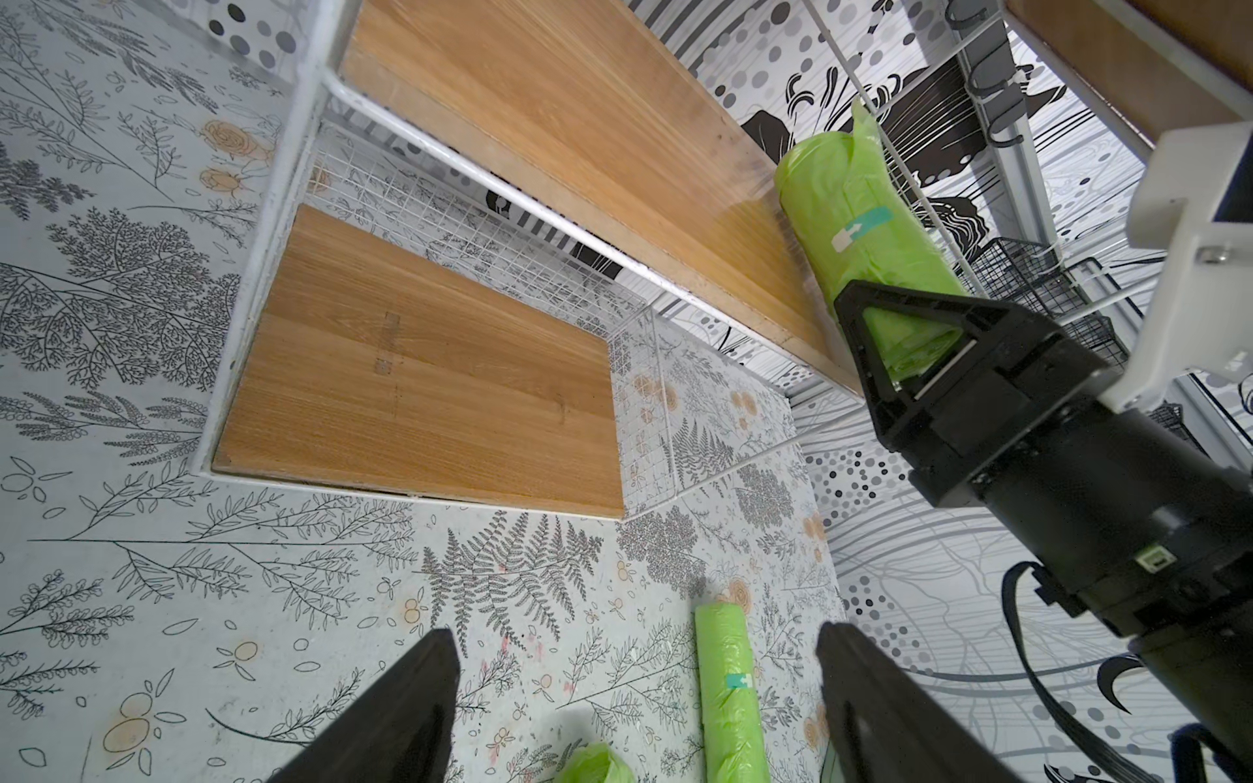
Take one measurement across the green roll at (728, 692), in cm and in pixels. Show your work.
Real span ≈ 4.9 cm
Edges: (701, 695), (756, 691)
Span in the image = sqrt((756 - 701)^2 + (695 - 691)^2) = 55 px
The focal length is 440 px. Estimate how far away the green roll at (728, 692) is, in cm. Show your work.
Depth = focal length * real span / span in the image = 440 * 4.9 / 55 = 39.2 cm
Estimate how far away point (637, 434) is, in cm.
49.4
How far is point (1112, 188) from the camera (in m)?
0.558
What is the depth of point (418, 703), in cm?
8.4
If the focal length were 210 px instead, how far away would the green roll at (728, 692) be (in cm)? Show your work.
Depth = focal length * real span / span in the image = 210 * 4.9 / 55 = 18.7 cm
